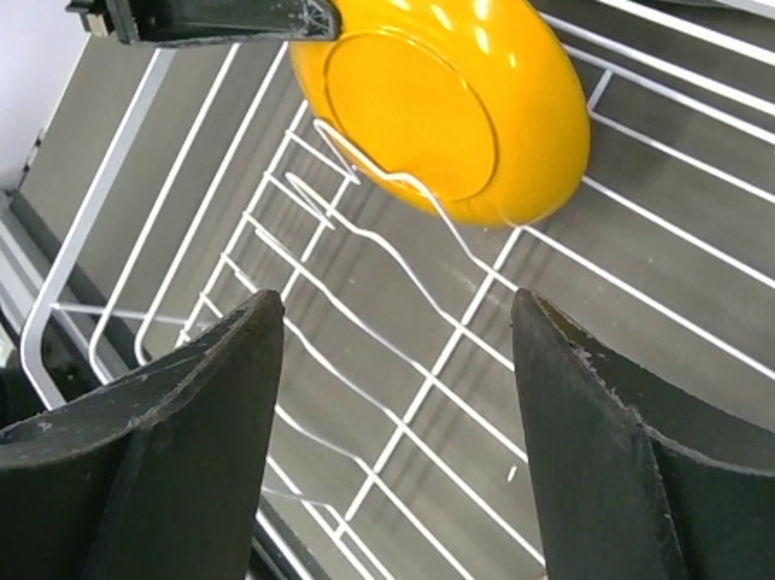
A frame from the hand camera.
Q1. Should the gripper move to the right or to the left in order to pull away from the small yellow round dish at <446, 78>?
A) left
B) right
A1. A

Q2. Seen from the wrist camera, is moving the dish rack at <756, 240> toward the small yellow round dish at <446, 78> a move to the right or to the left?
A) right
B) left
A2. B

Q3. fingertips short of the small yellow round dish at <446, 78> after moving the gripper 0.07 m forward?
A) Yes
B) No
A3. A

